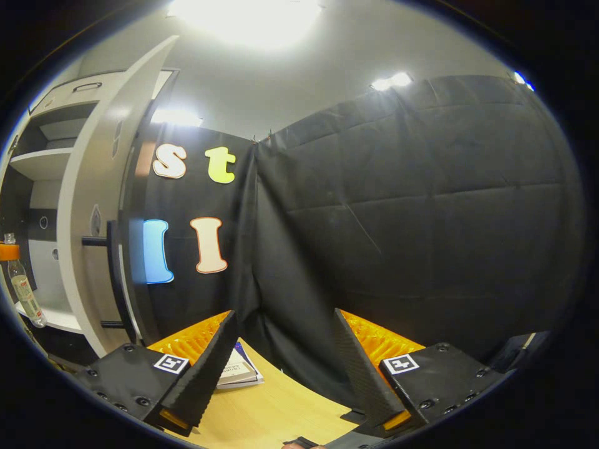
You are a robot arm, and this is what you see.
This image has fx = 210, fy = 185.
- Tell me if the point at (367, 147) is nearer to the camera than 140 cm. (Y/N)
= Y
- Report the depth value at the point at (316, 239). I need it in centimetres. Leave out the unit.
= 84
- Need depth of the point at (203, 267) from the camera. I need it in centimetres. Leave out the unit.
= 89
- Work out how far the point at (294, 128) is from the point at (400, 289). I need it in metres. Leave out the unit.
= 1.03
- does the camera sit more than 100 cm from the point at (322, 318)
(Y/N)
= N
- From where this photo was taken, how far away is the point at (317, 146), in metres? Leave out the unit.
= 0.88
